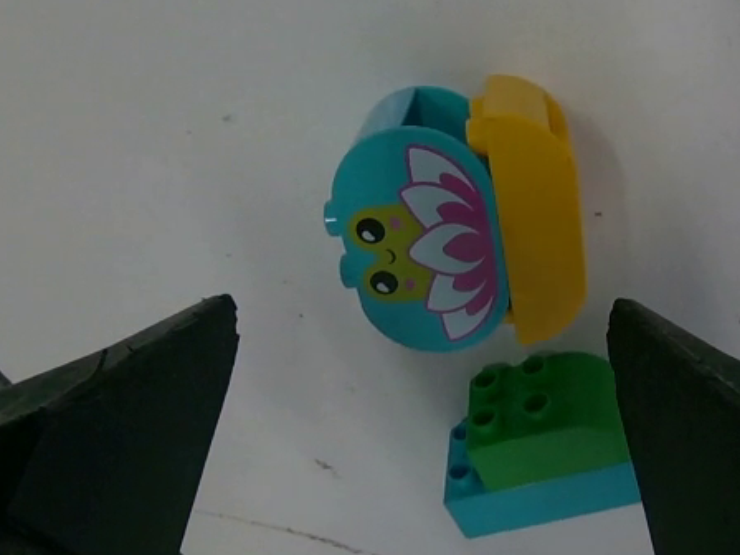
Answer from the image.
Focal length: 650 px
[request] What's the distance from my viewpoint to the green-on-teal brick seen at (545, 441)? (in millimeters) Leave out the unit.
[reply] 184
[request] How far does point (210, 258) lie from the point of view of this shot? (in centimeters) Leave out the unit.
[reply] 21
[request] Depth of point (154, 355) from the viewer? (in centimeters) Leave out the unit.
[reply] 11
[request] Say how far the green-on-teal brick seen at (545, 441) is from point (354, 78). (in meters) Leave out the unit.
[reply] 0.11
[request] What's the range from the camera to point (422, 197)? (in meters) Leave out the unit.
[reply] 0.15
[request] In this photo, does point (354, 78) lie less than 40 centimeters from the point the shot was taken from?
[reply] Yep
